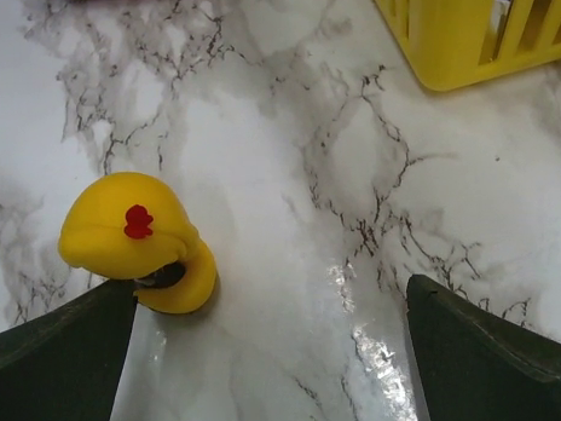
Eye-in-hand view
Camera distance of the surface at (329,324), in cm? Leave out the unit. 15.9
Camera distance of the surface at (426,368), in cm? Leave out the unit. 12.6
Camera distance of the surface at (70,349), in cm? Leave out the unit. 10.6
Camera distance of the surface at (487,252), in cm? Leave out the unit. 16.3
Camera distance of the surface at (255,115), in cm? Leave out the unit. 21.2
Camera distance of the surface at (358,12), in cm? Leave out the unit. 23.6
